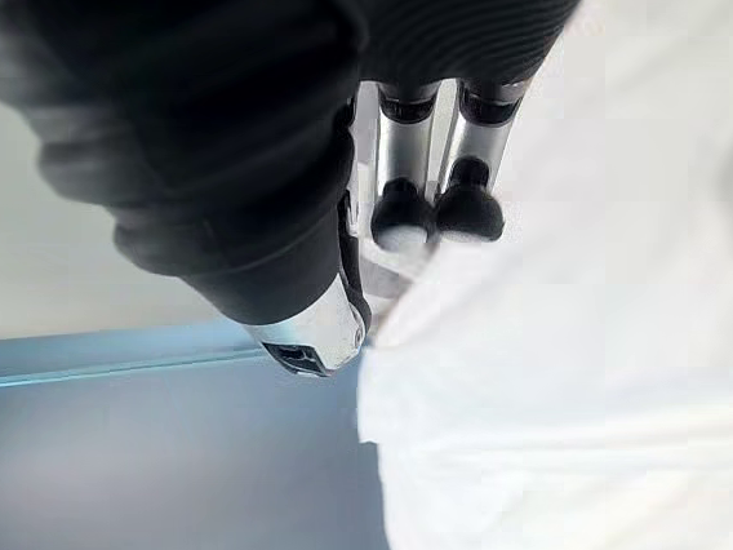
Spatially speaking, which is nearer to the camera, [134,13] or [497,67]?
[134,13]

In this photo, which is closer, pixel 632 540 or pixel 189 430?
pixel 632 540

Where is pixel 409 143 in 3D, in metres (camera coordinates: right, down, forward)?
(0.013, -0.041, 0.124)

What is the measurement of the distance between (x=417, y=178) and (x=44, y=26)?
0.101 m

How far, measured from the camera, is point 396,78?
7.5cm

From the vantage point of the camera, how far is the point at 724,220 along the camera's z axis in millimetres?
204

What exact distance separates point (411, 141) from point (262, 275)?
77mm

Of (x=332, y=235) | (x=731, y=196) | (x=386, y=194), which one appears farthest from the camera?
(x=731, y=196)

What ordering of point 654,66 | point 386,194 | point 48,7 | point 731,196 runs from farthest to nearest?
point 654,66, point 731,196, point 386,194, point 48,7

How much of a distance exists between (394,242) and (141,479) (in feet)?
3.161

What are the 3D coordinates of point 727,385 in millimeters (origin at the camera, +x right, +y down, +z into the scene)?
(176, 54, 197)

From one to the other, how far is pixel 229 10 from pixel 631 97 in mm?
297

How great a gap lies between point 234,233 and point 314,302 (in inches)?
1.13

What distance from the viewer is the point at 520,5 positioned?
64 millimetres

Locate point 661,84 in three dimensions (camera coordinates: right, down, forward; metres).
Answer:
(0.176, -0.114, 0.242)

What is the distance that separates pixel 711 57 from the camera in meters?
0.216

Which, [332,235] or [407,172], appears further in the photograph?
[407,172]

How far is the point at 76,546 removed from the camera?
766 mm

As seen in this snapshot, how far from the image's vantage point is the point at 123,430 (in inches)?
32.82

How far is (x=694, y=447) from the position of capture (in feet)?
0.711

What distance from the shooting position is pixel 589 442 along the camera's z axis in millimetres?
292

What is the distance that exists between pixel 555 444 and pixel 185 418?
0.800 m

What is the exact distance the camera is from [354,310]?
10.7 centimetres
